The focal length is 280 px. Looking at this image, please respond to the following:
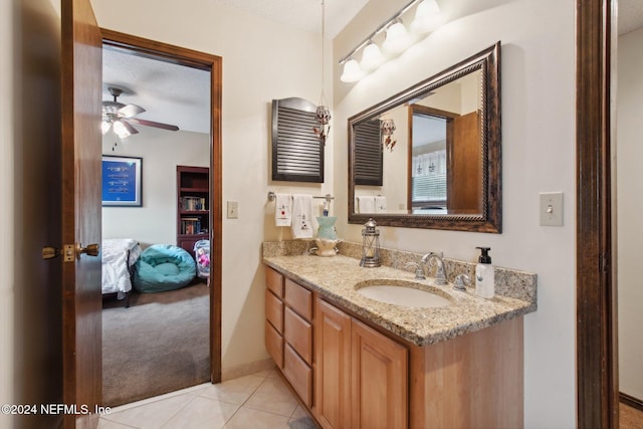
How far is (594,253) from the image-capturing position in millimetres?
844

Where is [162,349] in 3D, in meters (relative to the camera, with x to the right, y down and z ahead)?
(-1.29, 1.09, 2.28)

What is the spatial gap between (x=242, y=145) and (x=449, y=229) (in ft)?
4.61

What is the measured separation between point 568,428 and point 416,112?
4.62 feet

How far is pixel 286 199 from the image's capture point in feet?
6.50

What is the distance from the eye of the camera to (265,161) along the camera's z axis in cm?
200

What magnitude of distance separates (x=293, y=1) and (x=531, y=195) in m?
1.81

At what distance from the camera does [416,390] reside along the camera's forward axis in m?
0.79

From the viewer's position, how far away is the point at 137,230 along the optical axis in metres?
4.46

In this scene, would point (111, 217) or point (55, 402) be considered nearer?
point (55, 402)

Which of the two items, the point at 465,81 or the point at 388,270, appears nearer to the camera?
the point at 465,81

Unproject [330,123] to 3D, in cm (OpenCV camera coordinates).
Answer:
(7, -73, 224)

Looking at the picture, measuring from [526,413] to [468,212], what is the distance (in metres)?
0.76

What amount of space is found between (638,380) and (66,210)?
9.36 ft

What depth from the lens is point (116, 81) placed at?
111 inches

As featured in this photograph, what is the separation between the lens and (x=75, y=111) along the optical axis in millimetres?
1043

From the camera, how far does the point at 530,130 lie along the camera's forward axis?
1007 millimetres

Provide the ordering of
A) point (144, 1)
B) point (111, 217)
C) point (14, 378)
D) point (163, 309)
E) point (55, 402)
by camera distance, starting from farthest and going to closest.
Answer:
point (111, 217) > point (163, 309) > point (144, 1) > point (55, 402) > point (14, 378)

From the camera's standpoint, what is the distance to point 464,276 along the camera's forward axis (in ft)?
3.78

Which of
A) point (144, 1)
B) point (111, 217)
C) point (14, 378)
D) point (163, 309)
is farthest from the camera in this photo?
point (111, 217)

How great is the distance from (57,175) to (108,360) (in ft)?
4.94

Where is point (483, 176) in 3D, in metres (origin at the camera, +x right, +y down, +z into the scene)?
(0.67, -0.16, 1.15)

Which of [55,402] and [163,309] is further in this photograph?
[163,309]
